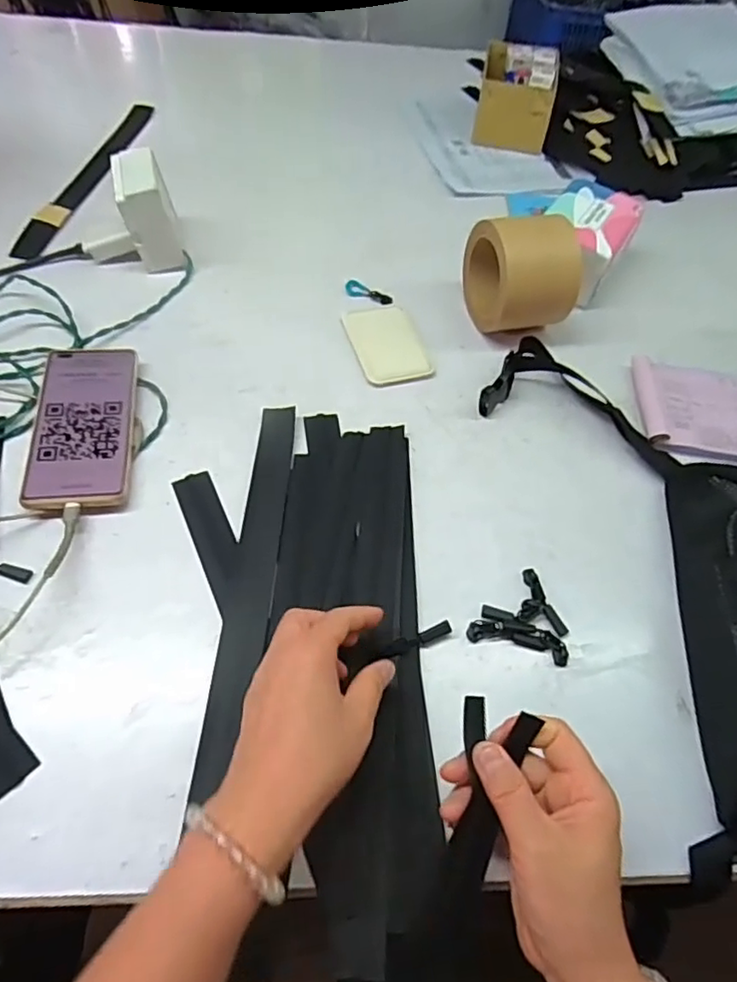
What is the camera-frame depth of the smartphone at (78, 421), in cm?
51.1
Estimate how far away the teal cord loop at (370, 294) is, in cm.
65.0
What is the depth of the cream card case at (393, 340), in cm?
60.3
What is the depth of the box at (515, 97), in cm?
85.0
